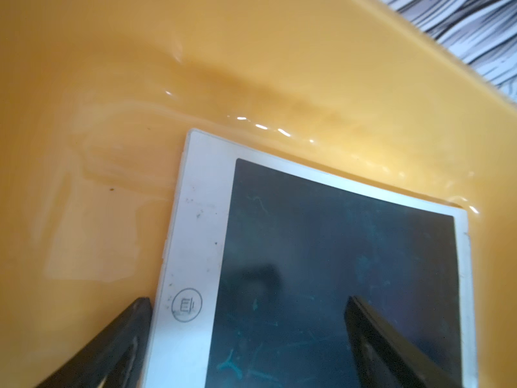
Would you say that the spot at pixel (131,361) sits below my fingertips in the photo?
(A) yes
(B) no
(A) yes
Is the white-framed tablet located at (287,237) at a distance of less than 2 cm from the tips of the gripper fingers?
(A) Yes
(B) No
(B) No
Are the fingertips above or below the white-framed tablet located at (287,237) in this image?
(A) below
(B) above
(A) below
